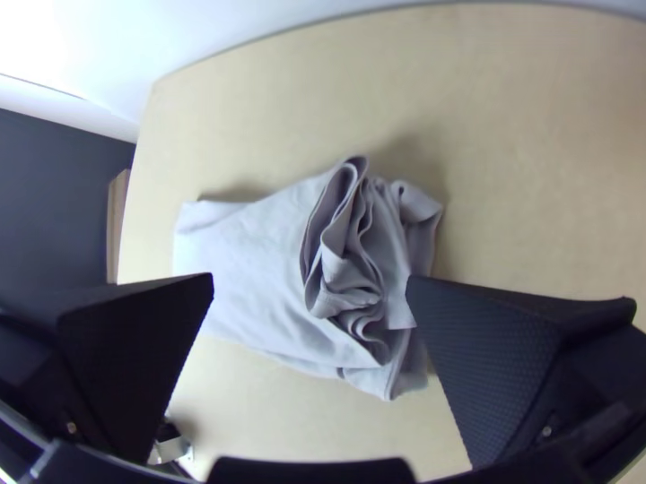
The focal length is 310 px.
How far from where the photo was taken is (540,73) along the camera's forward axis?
0.182 meters

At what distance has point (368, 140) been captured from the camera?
268 millimetres

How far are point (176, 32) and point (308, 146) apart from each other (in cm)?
31.3

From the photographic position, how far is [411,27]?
0.785 ft

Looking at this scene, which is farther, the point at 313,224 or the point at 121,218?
the point at 121,218

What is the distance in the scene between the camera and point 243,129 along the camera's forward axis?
13.78 inches

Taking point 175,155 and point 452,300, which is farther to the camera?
point 175,155

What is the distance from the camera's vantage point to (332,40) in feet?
0.937

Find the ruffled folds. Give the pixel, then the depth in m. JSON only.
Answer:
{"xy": [353, 261], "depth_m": 0.220}

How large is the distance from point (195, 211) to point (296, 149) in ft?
0.530

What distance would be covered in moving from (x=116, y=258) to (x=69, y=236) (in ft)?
1.116

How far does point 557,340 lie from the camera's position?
0.043m

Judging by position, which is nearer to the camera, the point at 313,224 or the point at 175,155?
the point at 313,224

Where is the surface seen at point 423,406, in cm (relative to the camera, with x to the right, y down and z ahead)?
(8.9, 14.9, 23.7)

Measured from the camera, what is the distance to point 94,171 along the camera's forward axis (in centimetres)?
121.5

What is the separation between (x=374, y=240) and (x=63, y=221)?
161.5cm

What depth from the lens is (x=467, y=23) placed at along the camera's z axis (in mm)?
210

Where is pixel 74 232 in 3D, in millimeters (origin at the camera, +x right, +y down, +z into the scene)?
(-1260, -3, 1193)
